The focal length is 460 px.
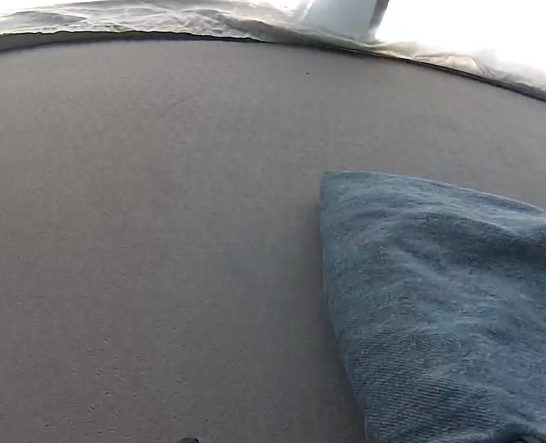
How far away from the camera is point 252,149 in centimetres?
35.1

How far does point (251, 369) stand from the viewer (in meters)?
0.21

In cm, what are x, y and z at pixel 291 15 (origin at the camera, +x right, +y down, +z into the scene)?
(1.2, -25.4, 52.3)

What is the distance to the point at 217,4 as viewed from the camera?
524mm

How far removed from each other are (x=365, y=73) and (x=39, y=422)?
44.2 centimetres

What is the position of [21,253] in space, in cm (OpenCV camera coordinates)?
(-15.6, 1.0, 25.3)

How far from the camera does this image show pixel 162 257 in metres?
0.26

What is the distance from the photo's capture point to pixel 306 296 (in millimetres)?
247

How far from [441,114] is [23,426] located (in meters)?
0.43

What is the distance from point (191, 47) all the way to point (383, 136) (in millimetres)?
253

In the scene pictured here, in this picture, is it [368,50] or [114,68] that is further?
[368,50]

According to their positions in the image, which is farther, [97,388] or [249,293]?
[249,293]

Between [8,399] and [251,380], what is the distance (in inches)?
4.85

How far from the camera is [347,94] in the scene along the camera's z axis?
43.7 cm

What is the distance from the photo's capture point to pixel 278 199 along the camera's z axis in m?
0.31

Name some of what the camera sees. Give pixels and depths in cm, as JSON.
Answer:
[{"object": "grey table", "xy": [113, 256], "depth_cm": 25.6}]

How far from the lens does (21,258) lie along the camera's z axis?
25.0cm

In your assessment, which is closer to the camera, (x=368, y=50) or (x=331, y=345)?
(x=331, y=345)
